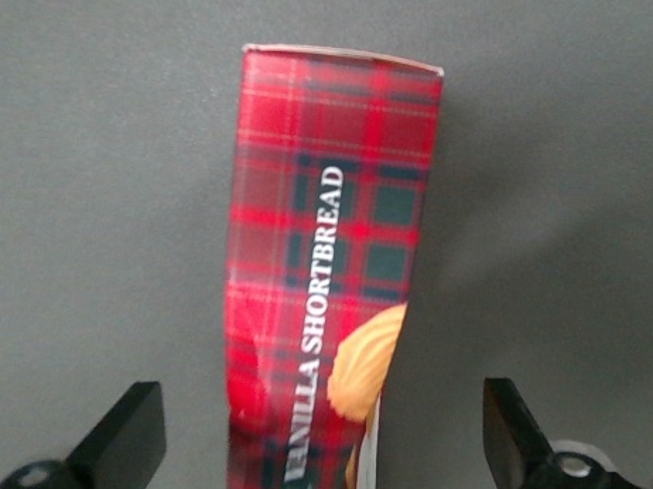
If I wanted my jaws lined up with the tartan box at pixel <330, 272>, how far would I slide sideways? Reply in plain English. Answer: Maybe 6 mm to the right.
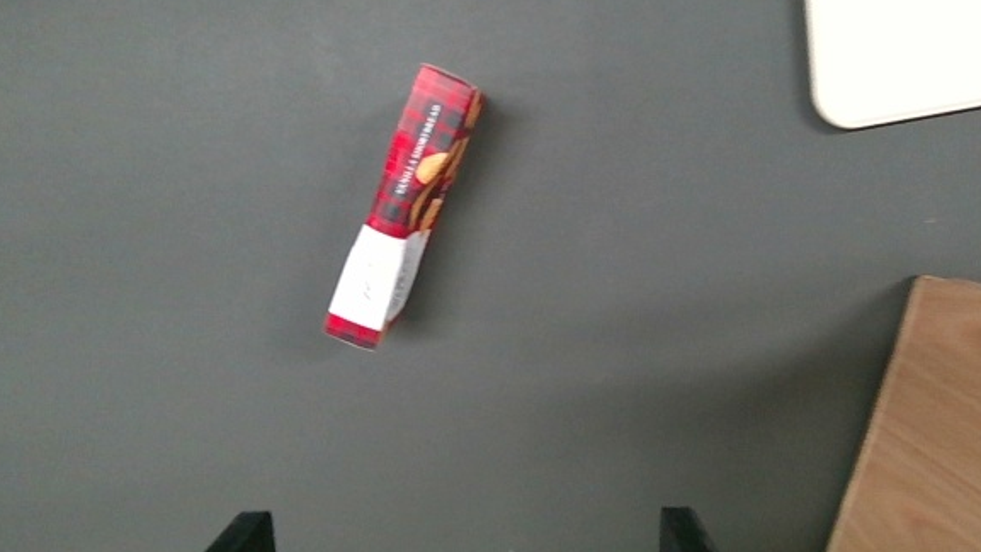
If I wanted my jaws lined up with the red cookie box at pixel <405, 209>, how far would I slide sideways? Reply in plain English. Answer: Maybe 61 mm to the left.
